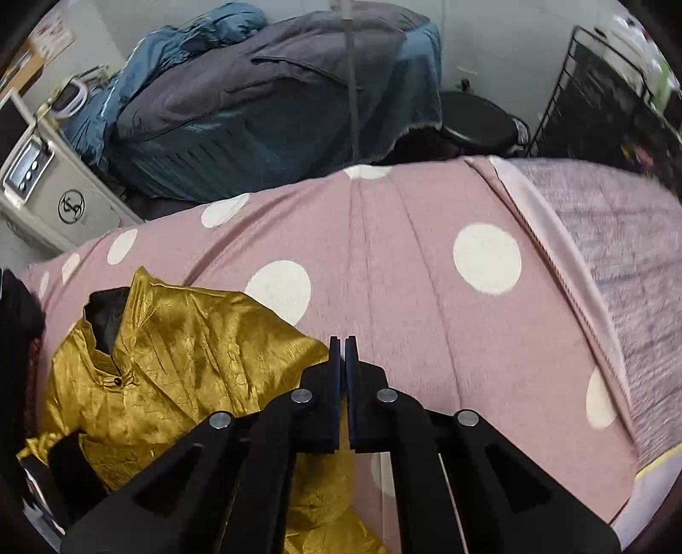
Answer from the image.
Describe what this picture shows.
A black gripper is held over a shiny gold garment lying on a pink cover with white spots, with a heap of dark and blue fabric behind it.
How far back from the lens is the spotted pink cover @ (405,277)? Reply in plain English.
Depth: 8.9 inches.
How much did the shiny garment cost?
Can't tell from the photo.
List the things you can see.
A shiny gold garment, a pink cover with white spots, a black gripper, a heap of dark and blue fabric, a black round seat, a black rack and a pale machine.
